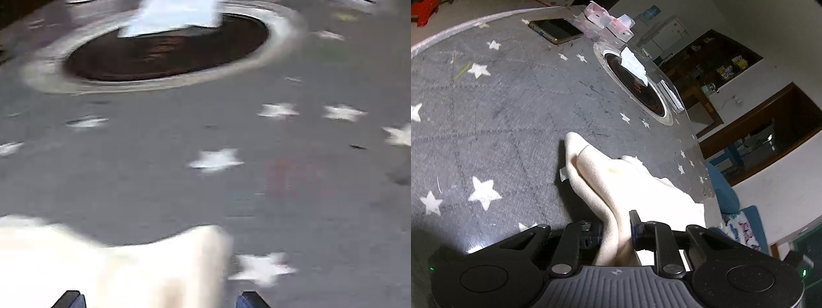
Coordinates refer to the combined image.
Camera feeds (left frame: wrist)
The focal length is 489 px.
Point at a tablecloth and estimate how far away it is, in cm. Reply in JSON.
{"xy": [356, 189], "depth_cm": 24.6}
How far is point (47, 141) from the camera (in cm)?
35.9
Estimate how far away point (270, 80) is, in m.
0.38
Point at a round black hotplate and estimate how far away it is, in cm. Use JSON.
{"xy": [167, 50], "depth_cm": 50.4}
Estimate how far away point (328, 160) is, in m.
0.27
